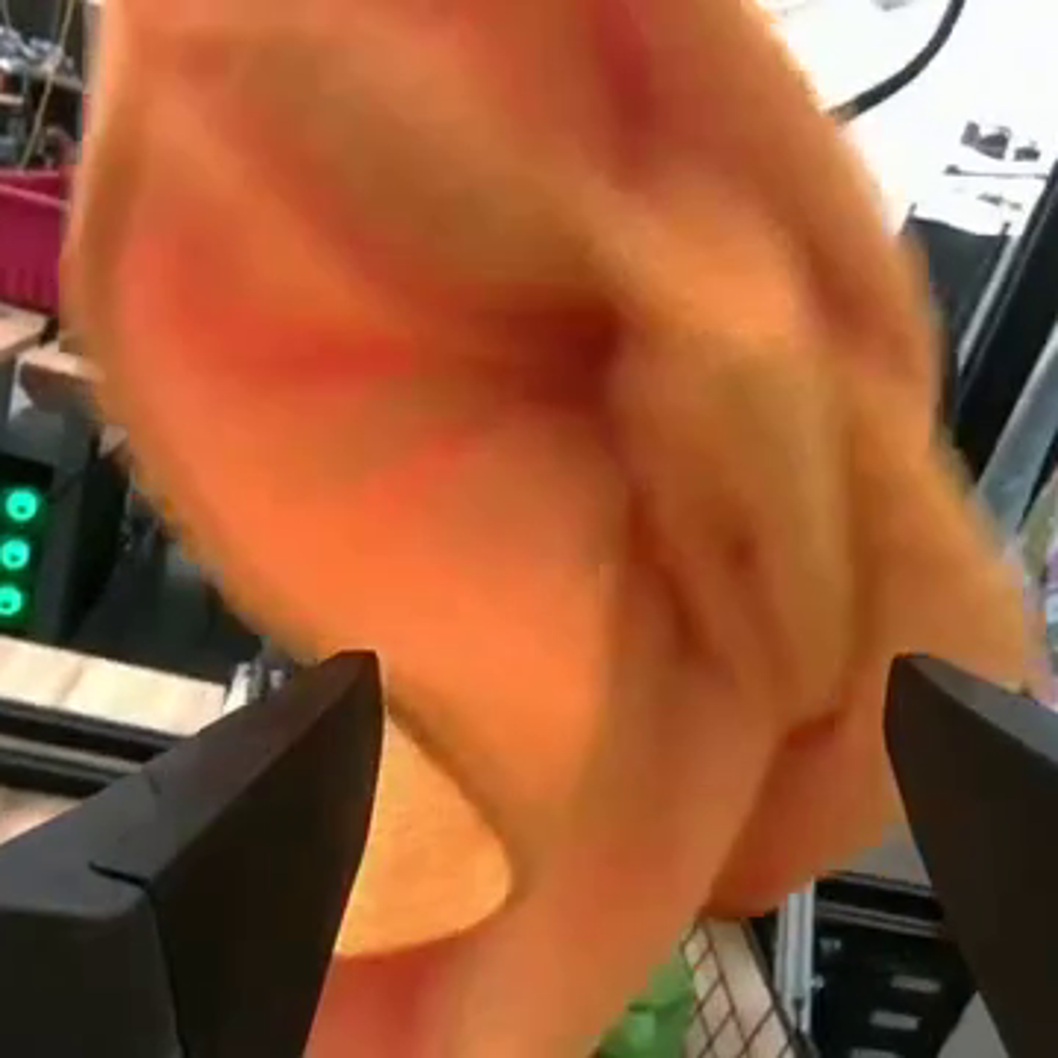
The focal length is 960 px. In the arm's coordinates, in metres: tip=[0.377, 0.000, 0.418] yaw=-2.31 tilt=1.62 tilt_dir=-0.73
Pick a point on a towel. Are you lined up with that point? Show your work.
Towel: pixel (527, 412)
Spot straight below the gripper: below the image
Gap right in the image: about -0.021 m
Gap up in the image: about 0.032 m
Image right, in the arm's axes = (cos(yaw), sin(yaw)) = (cos(-2.31), sin(-2.31)) = (-0.674, -0.739)
Image up, in the arm's axes = (-sin(yaw), cos(yaw)) = (0.739, -0.674)
Move = gap right * image right + gap up * image up = -0.021 * (-0.674, -0.739) + 0.032 * (0.739, -0.674) = (0.038, -0.006) m
New position = tip + move = (0.377, 0.000) + (0.038, -0.006) = (0.415, -0.006) m
Length of the move = sqrt(0.038^2 + (-0.006)^2) = 0.038 m
Lined up (within 0.02 m)? 0.038 >= 0.02, so no
